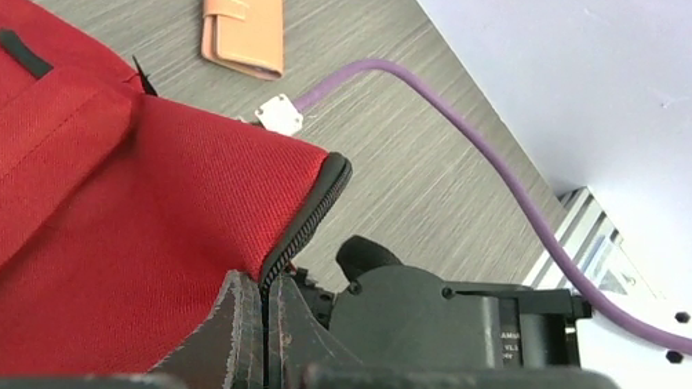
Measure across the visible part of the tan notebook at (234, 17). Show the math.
True size ≈ 7.7 cm
Edge pixels: (204, 16), (283, 21)
Size in the image = √((283 − 204)² + (21 − 16)²) = 79 px
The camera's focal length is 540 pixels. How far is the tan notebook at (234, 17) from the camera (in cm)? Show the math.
Distance = focal length × true size / size in the image = 540 × 7.7 / 79 = 52.6 cm
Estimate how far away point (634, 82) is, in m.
0.59
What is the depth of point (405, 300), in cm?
20.4
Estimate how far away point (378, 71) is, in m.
0.59
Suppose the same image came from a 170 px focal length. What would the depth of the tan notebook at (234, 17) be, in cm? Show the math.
Distance = focal length × true size / size in the image = 170 × 7.7 / 79 = 16.6 cm
